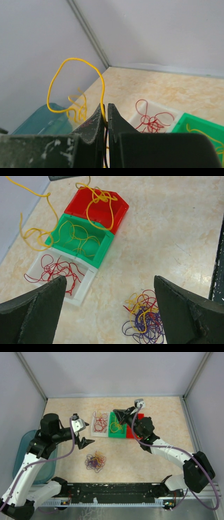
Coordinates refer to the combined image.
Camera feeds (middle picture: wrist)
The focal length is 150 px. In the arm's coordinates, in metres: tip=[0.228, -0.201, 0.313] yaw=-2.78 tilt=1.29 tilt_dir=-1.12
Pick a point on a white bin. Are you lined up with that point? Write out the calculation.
White bin: pixel (81, 288)
Spot straight below the gripper: (139, 308)
Gap right in the picture ≈ -0.155 m
Gap up in the picture ≈ 0.053 m
Picture right, in the arm's axes = (cos(yaw), sin(yaw)) = (cos(-2.78), sin(-2.78)) = (-0.935, -0.354)
Picture up, in the arm's axes = (-sin(yaw), cos(yaw)) = (0.354, -0.935)
Move = gap right × picture right + gap up × picture up = -0.155 × (-0.935, -0.354) + 0.053 × (0.354, -0.935) = (0.164, 0.005) m
Target = tip + move = (0.228, -0.201) + (0.164, 0.005) = (0.392, -0.196) m
Length of the move = √(0.164² + 0.005²) = 0.164 m
Lined up (within 0.02 m)? 0.164 ≥ 0.02, so no
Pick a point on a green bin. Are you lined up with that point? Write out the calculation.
Green bin: pixel (101, 251)
Spot straight below the gripper: (139, 308)
Gap right in the picture ≈ -0.099 m
Gap up in the picture ≈ 0.165 m
Picture right, in the arm's axes = (cos(yaw), sin(yaw)) = (cos(-2.78), sin(-2.78)) = (-0.935, -0.354)
Picture up, in the arm's axes = (-sin(yaw), cos(yaw)) = (0.354, -0.935)
Move = gap right × picture right + gap up × picture up = -0.099 × (-0.935, -0.354) + 0.165 × (0.354, -0.935) = (0.151, -0.119) m
Target = tip + move = (0.228, -0.201) + (0.151, -0.119) = (0.379, -0.320) m
Length of the move = √(0.151² + (-0.119)²) = 0.192 m
Lined up (within 0.02 m)? 0.192 ≥ 0.02, so no
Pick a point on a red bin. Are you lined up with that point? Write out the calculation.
Red bin: pixel (120, 209)
Spot straight below the gripper: (139, 308)
Gap right in the picture ≈ -0.036 m
Gap up in the picture ≈ 0.309 m
Picture right, in the arm's axes = (cos(yaw), sin(yaw)) = (cos(-2.78), sin(-2.78)) = (-0.935, -0.354)
Picture up, in the arm's axes = (-sin(yaw), cos(yaw)) = (0.354, -0.935)
Move = gap right × picture right + gap up × picture up = -0.036 × (-0.935, -0.354) + 0.309 × (0.354, -0.935) = (0.143, -0.276) m
Target = tip + move = (0.228, -0.201) + (0.143, -0.276) = (0.371, -0.477) m
Length of the move = √(0.143² + (-0.276)²) = 0.311 m
Lined up (within 0.02 m)? 0.311 ≥ 0.02, so no
